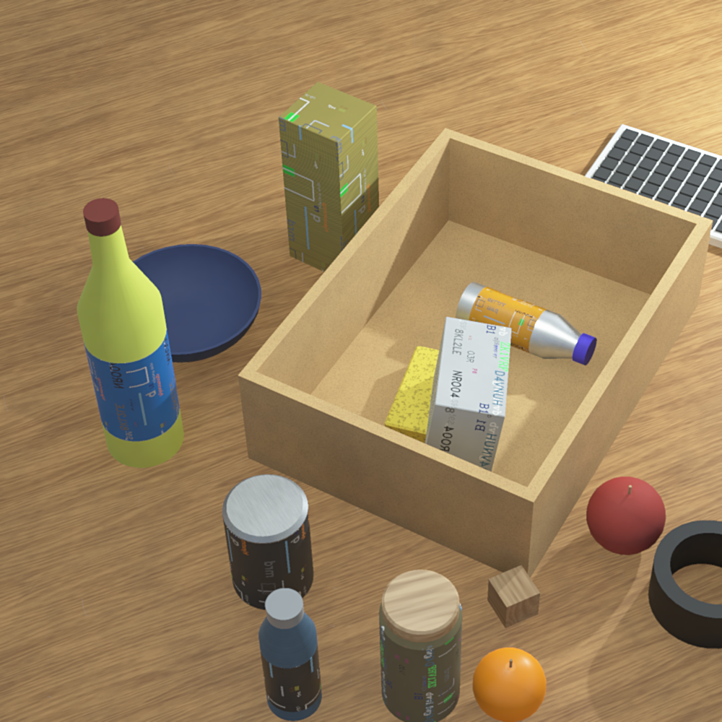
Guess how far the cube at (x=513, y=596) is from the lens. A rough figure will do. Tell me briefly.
About 1.4m from the camera.

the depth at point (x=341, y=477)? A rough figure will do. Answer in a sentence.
Its depth is about 1.5m.

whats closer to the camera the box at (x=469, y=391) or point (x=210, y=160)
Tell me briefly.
The box at (x=469, y=391), by the look of it.

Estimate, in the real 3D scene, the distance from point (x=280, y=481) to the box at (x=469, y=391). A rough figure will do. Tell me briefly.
Straight line: 0.2m.

